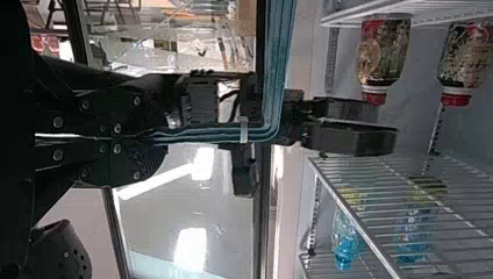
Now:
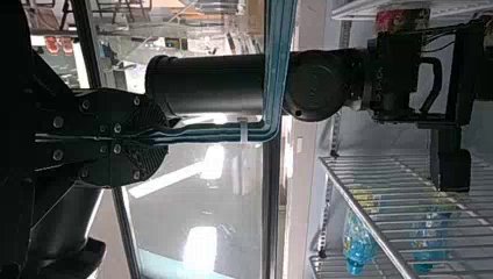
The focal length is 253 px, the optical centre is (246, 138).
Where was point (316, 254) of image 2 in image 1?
[306, 252]
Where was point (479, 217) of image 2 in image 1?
[455, 213]
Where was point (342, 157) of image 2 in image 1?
[330, 158]
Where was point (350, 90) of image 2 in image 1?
moved
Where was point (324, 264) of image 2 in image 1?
[314, 261]
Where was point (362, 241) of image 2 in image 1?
[349, 237]
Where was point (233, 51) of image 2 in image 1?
[223, 53]
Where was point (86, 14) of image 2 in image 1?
[78, 14]
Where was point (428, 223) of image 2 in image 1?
[410, 219]
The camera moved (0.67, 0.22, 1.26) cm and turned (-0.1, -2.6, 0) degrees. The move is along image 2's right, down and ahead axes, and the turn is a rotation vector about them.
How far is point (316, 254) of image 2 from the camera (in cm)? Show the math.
In image 1: (306, 252)
Lens distortion: small
Without the rotation = (306, 252) rotated by (0.1, 2.6, 0) degrees = (318, 253)
Shift in x = 318 - 316 = 2 px, too small to triangulate
Estimated depth ≈ 67.8 cm
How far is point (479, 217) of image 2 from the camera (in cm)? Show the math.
In image 1: (455, 213)
Lens distortion: small
Without the rotation = (455, 213) rotated by (0.1, 2.6, 0) degrees = (475, 216)
Shift in x = 475 - 479 = -4 px, too small to triangulate
Estimated depth ≈ 35.4 cm
